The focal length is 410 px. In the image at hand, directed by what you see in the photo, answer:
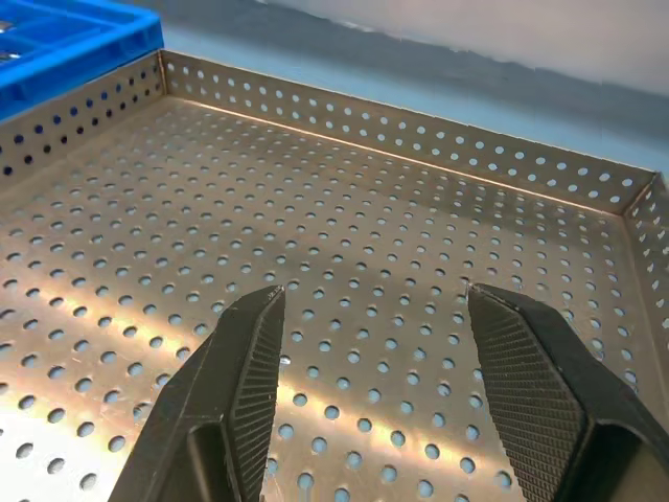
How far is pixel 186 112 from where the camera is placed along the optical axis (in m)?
0.393

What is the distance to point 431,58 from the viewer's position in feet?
1.707

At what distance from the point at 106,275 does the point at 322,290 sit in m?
0.129

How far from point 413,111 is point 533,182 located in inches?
4.60

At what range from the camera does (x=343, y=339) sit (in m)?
0.226

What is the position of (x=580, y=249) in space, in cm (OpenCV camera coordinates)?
(18.4, -0.1, 30.0)

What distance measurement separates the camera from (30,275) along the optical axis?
0.789 feet

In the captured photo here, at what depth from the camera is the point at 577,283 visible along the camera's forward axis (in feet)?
0.900

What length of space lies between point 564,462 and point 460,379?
0.525 ft

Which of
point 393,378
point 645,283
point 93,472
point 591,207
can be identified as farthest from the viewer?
point 591,207

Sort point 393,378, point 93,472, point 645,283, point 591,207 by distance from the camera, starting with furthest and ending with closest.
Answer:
point 591,207
point 645,283
point 393,378
point 93,472

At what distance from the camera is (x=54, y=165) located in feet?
1.043

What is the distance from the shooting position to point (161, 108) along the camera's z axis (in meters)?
0.393

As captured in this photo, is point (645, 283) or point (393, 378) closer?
point (393, 378)

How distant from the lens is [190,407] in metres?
0.062

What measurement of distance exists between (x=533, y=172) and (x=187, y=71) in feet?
1.062

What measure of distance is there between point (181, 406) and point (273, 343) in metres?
0.026

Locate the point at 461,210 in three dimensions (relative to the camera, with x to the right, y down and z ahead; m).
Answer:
(0.103, -0.031, 0.322)

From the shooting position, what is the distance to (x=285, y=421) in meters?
0.190

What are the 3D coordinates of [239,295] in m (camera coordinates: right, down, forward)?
(-0.052, 0.026, 0.244)

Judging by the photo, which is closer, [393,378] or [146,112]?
[393,378]

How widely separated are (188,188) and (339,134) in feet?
0.476

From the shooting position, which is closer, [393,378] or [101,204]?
[393,378]
